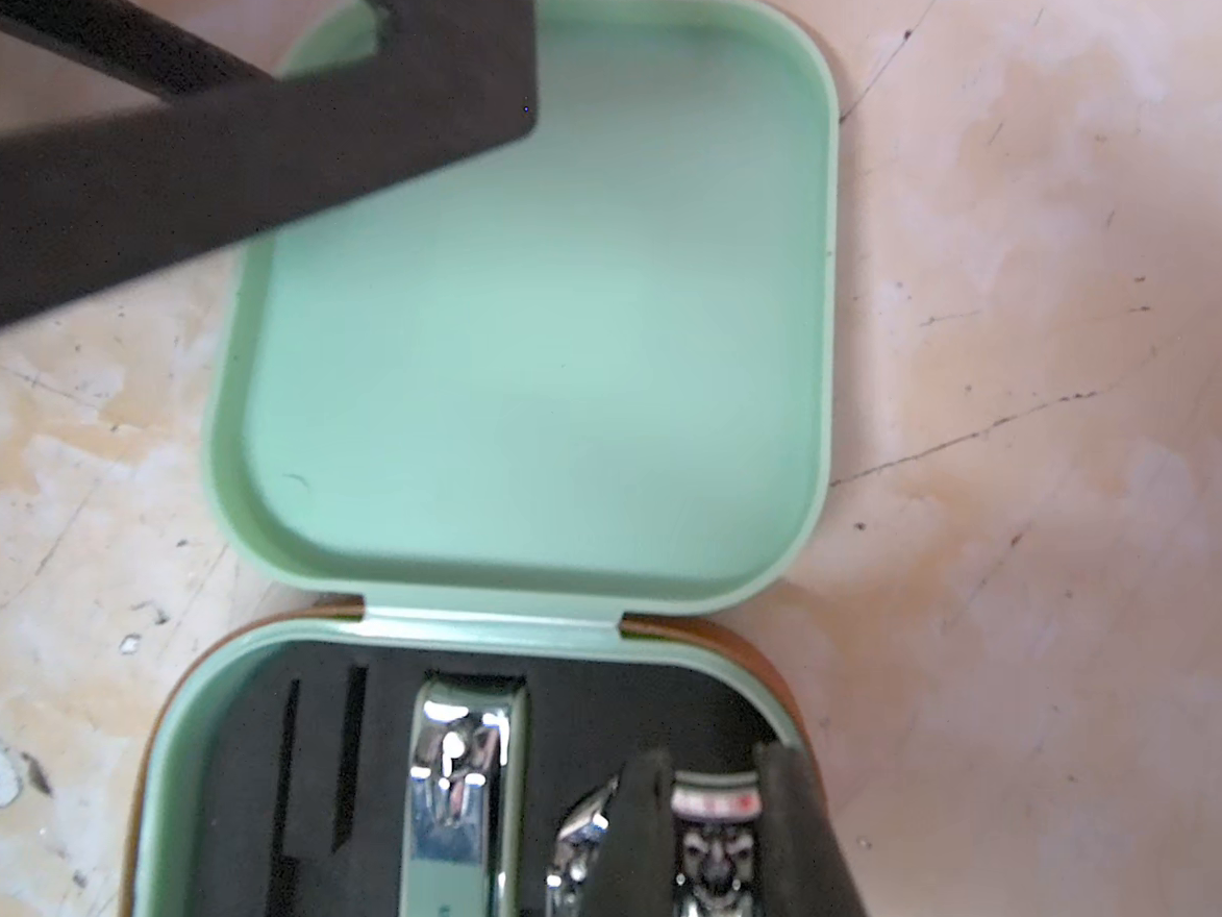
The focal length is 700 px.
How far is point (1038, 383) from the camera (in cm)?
13.7
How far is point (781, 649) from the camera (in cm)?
13.2
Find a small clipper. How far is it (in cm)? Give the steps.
Location: (464, 797)
Opposite edges: (403, 864), (514, 869)
Span in the image = √((514 - 403)² + (869 - 864)²) = 111 px
True span ≈ 1.9 cm
Depth = focal length × true span / span in the image = 700 × 1.9 / 111 = 12.0 cm
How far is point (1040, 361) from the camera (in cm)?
13.7
